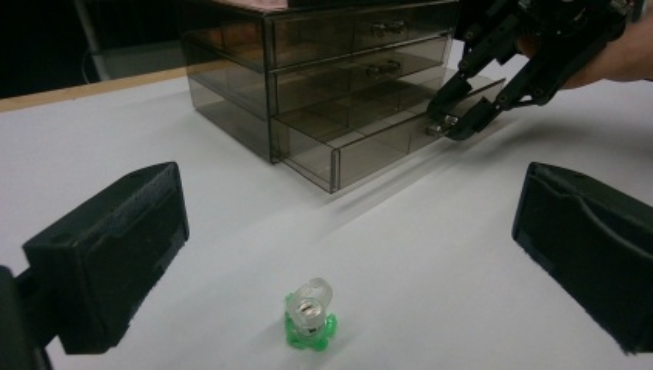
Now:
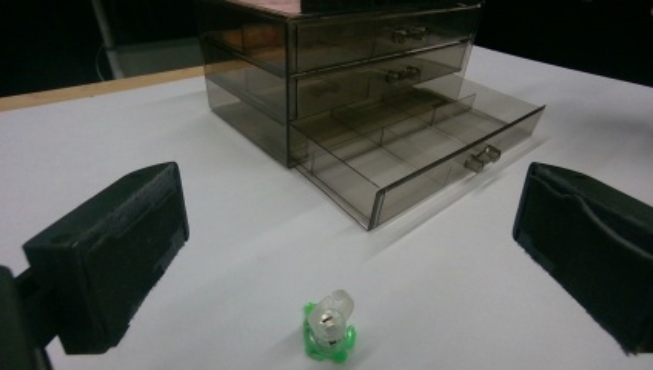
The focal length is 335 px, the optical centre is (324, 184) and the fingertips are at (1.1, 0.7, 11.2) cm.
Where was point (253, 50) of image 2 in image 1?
[233, 47]
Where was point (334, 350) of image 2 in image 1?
[315, 338]
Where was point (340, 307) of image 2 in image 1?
[318, 295]
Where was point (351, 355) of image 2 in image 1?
[332, 342]
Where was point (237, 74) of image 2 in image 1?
[219, 73]
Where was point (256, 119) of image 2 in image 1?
[239, 117]
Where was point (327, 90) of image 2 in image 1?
[307, 85]
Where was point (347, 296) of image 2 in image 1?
[325, 284]
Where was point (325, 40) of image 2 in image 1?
[304, 36]
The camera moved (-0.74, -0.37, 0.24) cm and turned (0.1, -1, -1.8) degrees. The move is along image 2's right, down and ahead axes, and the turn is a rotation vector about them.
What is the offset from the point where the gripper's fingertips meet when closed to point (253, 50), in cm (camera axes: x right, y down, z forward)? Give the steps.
Same point in image 1: (233, 47)
Lens distortion: small
Without the rotation = (233, 47) rotated by (-0.1, 1, 1.8) degrees = (244, 46)
Parallax in x = 244 - 253 = -9 px, too small to triangulate
Depth ≈ 22.9 cm
Right of the camera = (x - centre x) * depth / focal length = (253 - 324) * 22.9 / 335 = -4.9 cm
Down from the camera = (y - centre y) * depth / focal length = (50 - 184) * 22.9 / 335 = -9.2 cm
From the fingertips = (right, down, depth) - fingertips = (-4.9, -9.2, 22.9) - (1.1, 0.7, 11.2) = (-6.0, -9.9, 11.7) cm
Would closing now pinch that exact spot? no
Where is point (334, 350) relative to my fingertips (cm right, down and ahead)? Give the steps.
Same point in image 1: (315, 338)
Lens distortion: small
Without the rotation = (315, 338) rotated by (-0.1, 1, 1.8) degrees = (316, 338)
Parallax in x = 316 - 334 = -18 px
Pixels from centre = 316 - 324 = -8 px
Depth = (focal length * move right - pixels from centre * move ahead) / parallax = (335 * (-0.74) - (-8) * 0.24) / (-18) = (-247.9 - (-1.92)) / (-18) = -245.98 / (-18) = 13.7 cm
Right of the camera = (x - centre x) * depth / focal length = (334 - 324) * 13.7 / 335 = 0.4 cm
Down from the camera = (y - centre y) * depth / focal length = (350 - 184) * 13.7 / 335 = 6.8 cm
From the fingertips = (right, down, depth) - fingertips = (0.4, 6.8, 13.7) - (1.1, 0.7, 11.2) = (-0.7, 6.1, 2.5) cm
Would closing now pinch that exact spot? no
